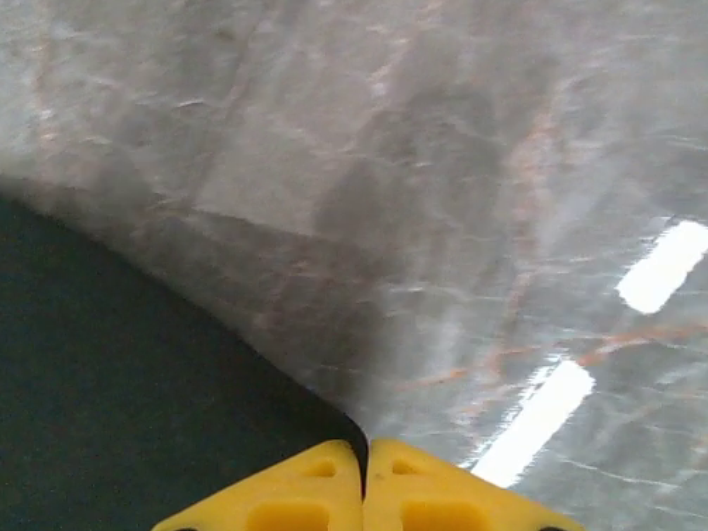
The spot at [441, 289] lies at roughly 14 cm from the camera.
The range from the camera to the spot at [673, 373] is 14 cm.
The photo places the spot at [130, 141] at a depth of 14 cm.
